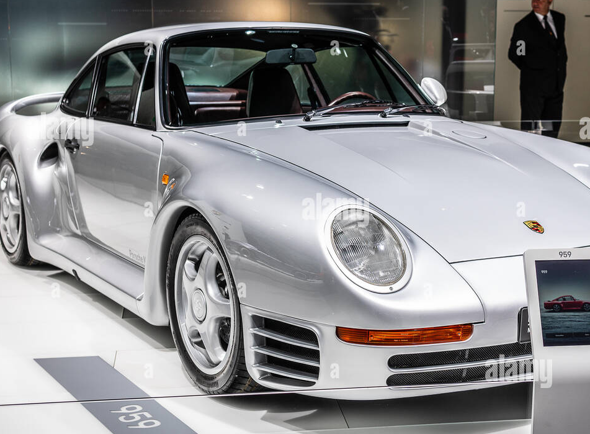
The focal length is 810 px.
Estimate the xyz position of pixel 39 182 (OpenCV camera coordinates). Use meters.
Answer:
(-1.25, -0.17, 4.04)

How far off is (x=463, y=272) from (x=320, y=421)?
1.95 feet

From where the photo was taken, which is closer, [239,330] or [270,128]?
[239,330]

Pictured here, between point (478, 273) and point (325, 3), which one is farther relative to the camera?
point (325, 3)

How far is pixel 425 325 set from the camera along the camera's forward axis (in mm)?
2099

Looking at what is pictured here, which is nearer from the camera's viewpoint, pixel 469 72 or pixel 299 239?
pixel 299 239

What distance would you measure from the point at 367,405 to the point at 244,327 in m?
0.46

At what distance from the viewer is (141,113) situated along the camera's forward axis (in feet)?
10.9

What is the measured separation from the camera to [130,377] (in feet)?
9.38

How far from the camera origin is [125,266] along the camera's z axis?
10.8 ft

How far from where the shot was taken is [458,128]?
324 cm

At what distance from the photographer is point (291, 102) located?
3.49m

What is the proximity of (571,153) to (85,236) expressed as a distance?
213 centimetres

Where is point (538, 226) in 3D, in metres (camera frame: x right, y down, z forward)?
(0.73, 0.03, 2.40)

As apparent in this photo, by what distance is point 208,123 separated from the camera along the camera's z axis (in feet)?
10.3

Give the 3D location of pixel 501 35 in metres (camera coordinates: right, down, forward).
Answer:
(2.69, -2.36, 10.46)

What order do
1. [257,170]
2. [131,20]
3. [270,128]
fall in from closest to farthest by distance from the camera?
[257,170], [270,128], [131,20]

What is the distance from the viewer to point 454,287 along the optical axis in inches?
84.7

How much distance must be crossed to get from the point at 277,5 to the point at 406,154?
650cm

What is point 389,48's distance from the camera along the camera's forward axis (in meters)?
9.10

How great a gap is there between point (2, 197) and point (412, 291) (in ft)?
10.5

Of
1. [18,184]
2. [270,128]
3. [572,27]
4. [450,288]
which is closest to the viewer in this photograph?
[450,288]

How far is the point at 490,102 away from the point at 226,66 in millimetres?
4434
